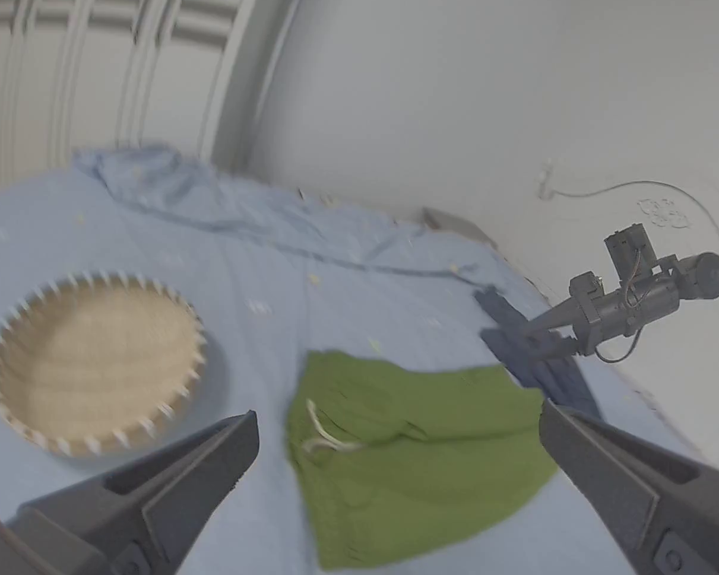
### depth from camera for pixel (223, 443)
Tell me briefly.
Looks like 76 millimetres.

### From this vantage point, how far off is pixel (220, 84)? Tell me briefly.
Looks like 1025 millimetres.

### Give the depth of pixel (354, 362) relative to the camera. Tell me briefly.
Estimated at 501 millimetres.

